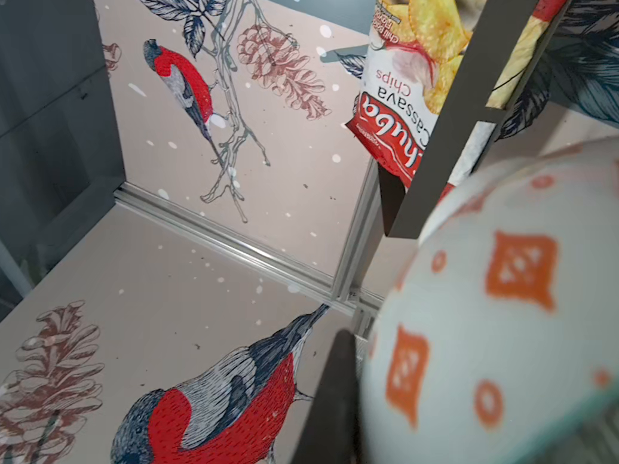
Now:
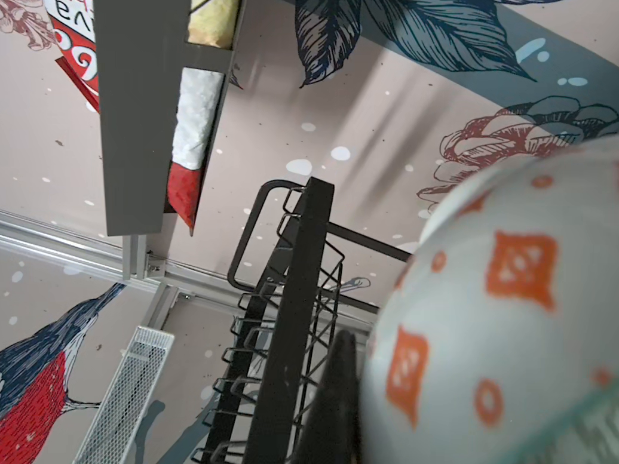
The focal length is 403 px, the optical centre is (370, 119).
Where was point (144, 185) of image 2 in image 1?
[425, 198]
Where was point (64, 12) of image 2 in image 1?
[382, 94]
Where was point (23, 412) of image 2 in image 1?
[269, 394]
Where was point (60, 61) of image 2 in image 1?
[349, 124]
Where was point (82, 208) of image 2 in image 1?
[306, 239]
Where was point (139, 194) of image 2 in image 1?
[420, 205]
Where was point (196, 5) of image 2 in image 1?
[497, 86]
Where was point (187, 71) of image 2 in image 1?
[479, 123]
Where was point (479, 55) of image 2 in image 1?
out of view
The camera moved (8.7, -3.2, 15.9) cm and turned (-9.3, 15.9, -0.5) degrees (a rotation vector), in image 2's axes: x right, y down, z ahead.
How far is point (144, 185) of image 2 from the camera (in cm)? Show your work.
Same point in image 1: (425, 198)
Lens distortion: small
Without the rotation = (425, 198) rotated by (9.3, -15.9, 0.5) degrees = (312, 131)
Shift in x = 312 - 144 = 168 px
Pixels from centre = 312 - 370 = -58 px
Depth = (focal length * move right - pixels from centre * move ahead) / shift = (403 * 8.7 - (-58) * 15.9) / 168 = (3506.1 - (-922.2)) / 168 = 4428.3 / 168 = 26.4 cm
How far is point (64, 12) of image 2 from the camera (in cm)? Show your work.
Same point in image 1: (382, 94)
Lens distortion: small, but non-square pixels can throw off triangulation
Estimated depth ~ 25.2 cm
